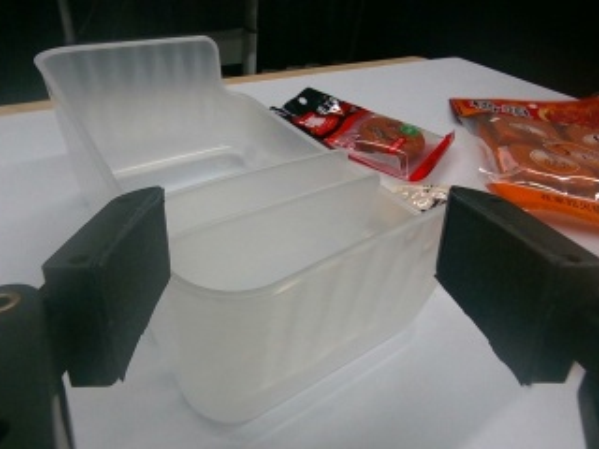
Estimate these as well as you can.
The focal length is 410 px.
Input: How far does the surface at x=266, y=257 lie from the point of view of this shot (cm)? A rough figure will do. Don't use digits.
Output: Twenty-one centimetres
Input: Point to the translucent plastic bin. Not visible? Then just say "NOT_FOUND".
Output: x=257, y=253
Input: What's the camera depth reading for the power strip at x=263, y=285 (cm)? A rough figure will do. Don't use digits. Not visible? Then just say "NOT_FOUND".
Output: NOT_FOUND
